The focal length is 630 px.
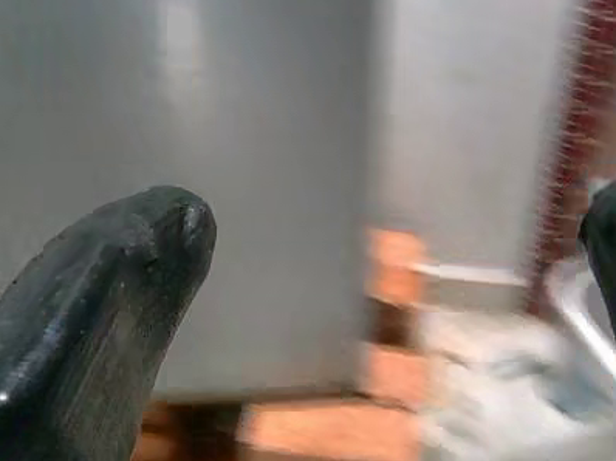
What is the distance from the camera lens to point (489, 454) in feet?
3.178

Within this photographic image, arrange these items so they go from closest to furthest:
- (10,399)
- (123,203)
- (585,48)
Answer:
(10,399)
(123,203)
(585,48)

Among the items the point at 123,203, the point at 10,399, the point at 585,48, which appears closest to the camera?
the point at 10,399

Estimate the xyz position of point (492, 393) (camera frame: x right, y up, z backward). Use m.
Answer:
(0.320, -0.280, -1.078)

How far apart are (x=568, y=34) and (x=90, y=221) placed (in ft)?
3.157

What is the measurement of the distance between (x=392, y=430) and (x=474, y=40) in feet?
1.907

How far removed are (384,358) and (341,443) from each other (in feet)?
0.404

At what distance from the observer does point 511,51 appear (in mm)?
924

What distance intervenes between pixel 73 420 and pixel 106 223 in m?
0.023

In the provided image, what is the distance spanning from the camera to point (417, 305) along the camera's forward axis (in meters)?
0.911

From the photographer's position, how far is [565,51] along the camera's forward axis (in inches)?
35.72

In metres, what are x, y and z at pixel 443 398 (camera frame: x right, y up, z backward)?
(0.228, -0.280, -1.054)

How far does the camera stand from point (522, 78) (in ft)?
3.094

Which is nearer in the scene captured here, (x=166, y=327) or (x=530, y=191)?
(x=166, y=327)

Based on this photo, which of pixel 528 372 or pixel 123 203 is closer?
pixel 123 203

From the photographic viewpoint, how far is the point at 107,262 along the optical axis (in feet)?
0.236

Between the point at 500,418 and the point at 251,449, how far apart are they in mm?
448

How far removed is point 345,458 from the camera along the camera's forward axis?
2.665ft

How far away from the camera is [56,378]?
0.208 ft

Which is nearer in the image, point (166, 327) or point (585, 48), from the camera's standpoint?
point (166, 327)

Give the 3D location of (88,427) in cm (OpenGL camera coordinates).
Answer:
(-2.4, -2.1, -7.0)

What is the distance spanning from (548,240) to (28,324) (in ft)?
3.628

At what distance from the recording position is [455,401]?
1.054m
